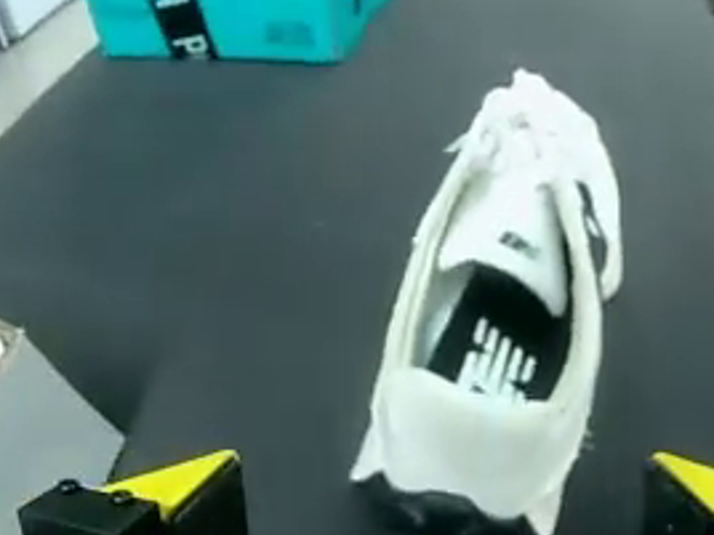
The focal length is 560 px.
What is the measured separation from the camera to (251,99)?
46.2 centimetres

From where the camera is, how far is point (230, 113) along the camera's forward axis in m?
0.451

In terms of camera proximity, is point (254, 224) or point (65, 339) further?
point (254, 224)

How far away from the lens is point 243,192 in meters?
0.385

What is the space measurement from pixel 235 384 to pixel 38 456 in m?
0.113

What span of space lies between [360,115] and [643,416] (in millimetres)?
302

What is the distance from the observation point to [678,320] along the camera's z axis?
28.6 centimetres

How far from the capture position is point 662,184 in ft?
1.178

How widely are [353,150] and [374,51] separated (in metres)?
0.148

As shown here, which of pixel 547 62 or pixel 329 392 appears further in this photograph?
pixel 547 62

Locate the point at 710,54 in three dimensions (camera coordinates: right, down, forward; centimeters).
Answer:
(36.8, -23.0, 48.1)

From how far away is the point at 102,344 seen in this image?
1.031 ft

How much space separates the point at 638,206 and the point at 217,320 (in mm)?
282

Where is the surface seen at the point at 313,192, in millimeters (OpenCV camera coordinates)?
(-30, -50, 378)

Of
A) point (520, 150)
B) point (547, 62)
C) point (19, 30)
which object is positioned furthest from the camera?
point (19, 30)

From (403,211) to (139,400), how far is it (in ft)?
0.655

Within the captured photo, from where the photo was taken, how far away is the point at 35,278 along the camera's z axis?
354 millimetres

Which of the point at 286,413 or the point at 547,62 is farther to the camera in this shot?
the point at 547,62

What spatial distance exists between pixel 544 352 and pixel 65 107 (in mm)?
497

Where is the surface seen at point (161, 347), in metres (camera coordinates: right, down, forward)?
(-0.114, 0.046, 0.310)

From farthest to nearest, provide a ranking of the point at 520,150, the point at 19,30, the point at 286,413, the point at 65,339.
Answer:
the point at 19,30 → the point at 65,339 → the point at 286,413 → the point at 520,150

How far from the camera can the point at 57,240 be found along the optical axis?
37.5cm

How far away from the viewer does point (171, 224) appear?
14.69 inches
